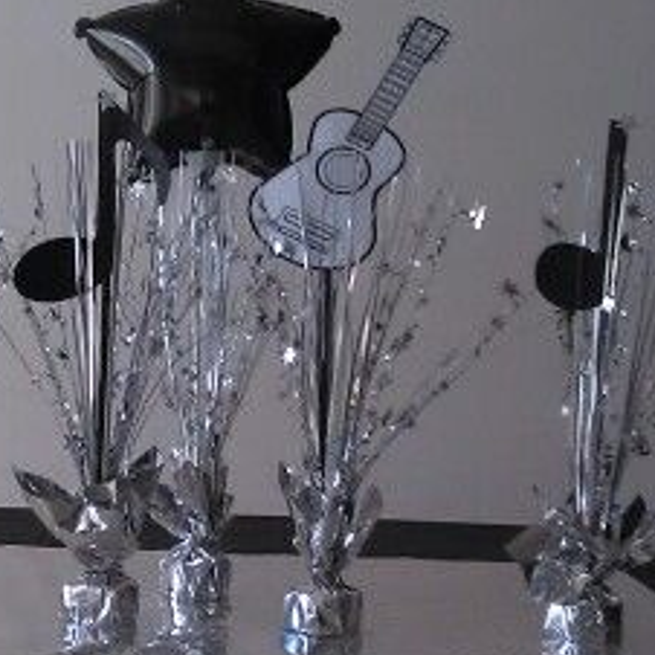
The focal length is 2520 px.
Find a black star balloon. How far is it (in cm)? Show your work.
Position in the image: (213, 59)
Endpoints: (123, 7), (288, 105)
Apparent size = sqrt((288 - 123)**2 + (105 - 7)**2) = 192 px
True size ~ 13.8 cm
Depth = focal length * true size / apparent size = 2520 * 13.8 / 192 = 181.1 cm
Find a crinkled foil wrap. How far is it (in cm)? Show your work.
Position in the image: (97, 546)
Endpoints: (97, 485), (99, 644)
Apparent size = sqrt((99 - 97)**2 + (644 - 485)**2) = 159 px
True size ~ 11.0 cm
Depth = focal length * true size / apparent size = 2520 * 11.0 / 159 = 174.3 cm
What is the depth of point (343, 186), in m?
1.729
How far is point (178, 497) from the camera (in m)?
1.823
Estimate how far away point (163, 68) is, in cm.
180.0
